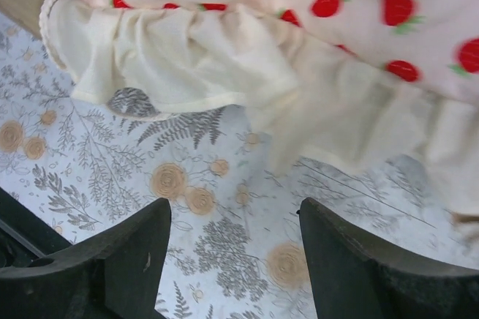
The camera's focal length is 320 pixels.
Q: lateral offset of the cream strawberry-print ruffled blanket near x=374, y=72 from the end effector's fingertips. Right by 7.5 centimeters.
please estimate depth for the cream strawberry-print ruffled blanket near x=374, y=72 17.0 centimeters.
